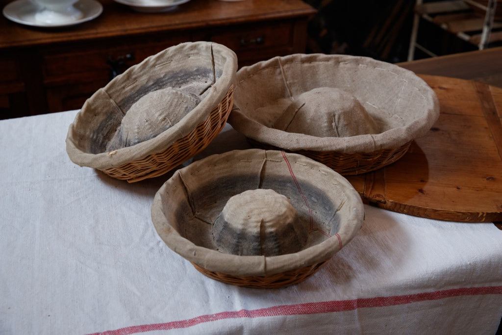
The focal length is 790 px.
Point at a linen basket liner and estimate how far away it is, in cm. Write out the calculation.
Position in the image: (243, 174)
Edge pixels: (151, 209), (362, 206)
Apparent span = sqrt((362 - 151)**2 + (209 - 206)**2) = 211 px
True span ~ 32.0 cm
Depth = focal length * true span / apparent span = 790 * 32.0 / 211 = 119.8 cm
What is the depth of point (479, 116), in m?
1.484
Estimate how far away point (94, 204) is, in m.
1.263
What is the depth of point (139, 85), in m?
1.401
